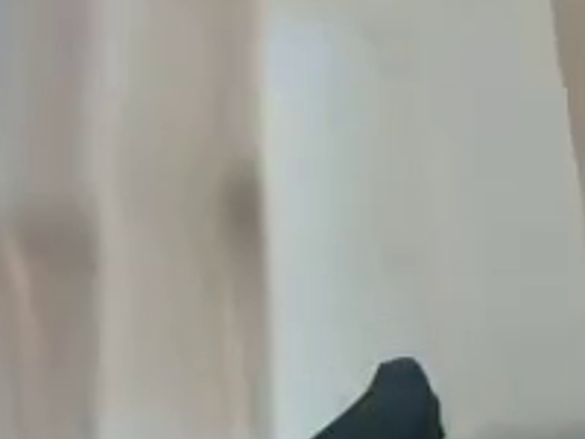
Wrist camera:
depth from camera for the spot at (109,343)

Around 25.7cm

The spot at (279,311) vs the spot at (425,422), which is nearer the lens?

The spot at (425,422)

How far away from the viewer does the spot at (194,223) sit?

Around 26.7cm

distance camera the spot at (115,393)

Around 25.2cm

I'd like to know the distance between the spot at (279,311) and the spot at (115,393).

Around 4.5cm

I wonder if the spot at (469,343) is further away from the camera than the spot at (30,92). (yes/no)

No

